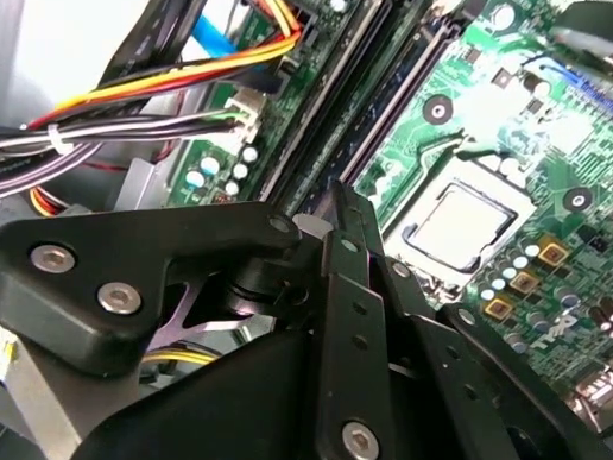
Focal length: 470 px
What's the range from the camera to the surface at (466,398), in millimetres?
Around 80mm.
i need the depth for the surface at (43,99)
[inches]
Around 8.5in.
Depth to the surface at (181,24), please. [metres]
Around 0.138m.
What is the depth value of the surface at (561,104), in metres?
Around 0.183m.
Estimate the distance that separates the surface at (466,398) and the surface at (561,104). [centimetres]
Around 14.8cm.
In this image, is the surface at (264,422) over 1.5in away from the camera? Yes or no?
Yes.
